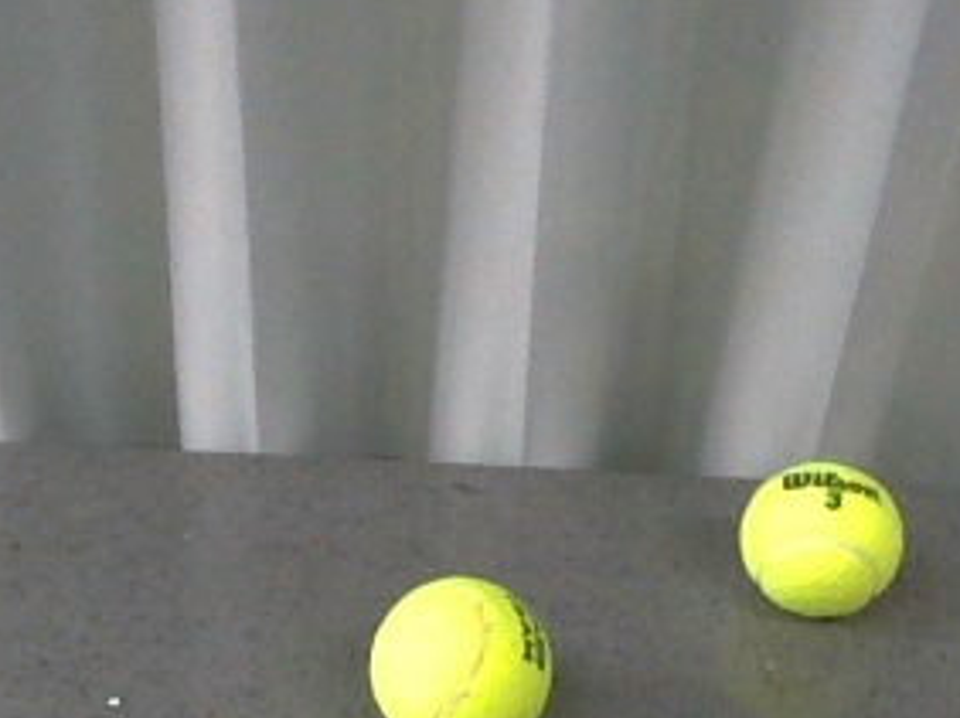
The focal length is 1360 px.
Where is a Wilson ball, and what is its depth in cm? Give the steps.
Pixel: (822, 522)
Opposite edges: (744, 513), (896, 564)
Span in pixels = √((896 - 744)² + (564 - 513)²) = 160 px
Real span ≈ 6.8 cm
Distance = focal length · real span / span in pixels = 1360 · 6.8 / 160 = 57.8 cm
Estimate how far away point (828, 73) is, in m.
0.61
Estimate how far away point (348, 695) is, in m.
0.54
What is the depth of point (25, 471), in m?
0.69
